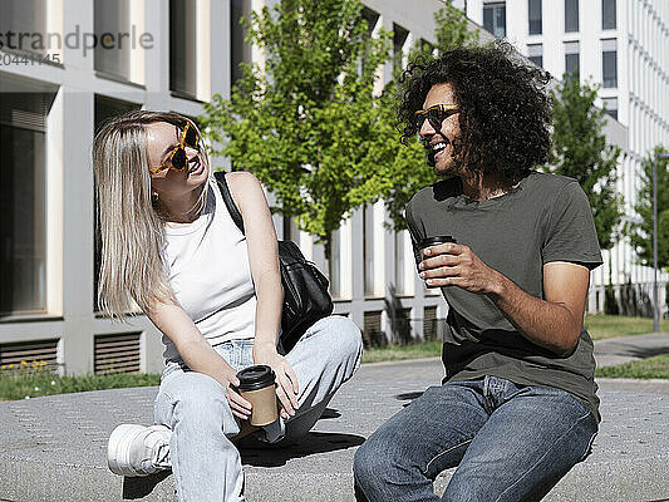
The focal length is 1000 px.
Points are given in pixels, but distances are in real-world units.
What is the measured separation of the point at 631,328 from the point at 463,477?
32.3 m

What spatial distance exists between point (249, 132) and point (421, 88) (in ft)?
41.7

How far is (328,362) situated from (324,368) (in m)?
0.03

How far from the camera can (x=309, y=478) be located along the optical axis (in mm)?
3628

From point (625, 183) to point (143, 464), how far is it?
50.6 metres

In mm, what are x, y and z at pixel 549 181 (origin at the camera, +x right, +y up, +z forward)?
(784, 254, 3634)

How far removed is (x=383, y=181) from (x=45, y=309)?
233 inches

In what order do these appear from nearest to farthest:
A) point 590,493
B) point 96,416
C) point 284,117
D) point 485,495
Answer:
1. point 485,495
2. point 590,493
3. point 96,416
4. point 284,117

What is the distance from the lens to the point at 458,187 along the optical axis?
154 inches

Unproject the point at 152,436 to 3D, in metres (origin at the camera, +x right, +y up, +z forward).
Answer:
(-0.64, -0.65, 3.50)

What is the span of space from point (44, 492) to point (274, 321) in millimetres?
1205

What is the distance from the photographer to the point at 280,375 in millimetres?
3563

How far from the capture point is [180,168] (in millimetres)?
3934

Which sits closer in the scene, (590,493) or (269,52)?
(590,493)

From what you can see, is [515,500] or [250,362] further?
[250,362]

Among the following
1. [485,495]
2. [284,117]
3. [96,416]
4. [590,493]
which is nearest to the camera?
[485,495]

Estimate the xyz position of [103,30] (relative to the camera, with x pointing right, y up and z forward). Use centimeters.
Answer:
(-364, 348, 1579)

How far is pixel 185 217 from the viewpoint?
4.11 meters

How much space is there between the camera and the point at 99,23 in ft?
51.5

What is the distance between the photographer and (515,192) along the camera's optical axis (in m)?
3.67

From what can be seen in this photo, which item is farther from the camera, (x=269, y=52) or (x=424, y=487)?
(x=269, y=52)

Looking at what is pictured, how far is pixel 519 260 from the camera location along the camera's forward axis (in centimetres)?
358

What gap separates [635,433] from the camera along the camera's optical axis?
4751 mm
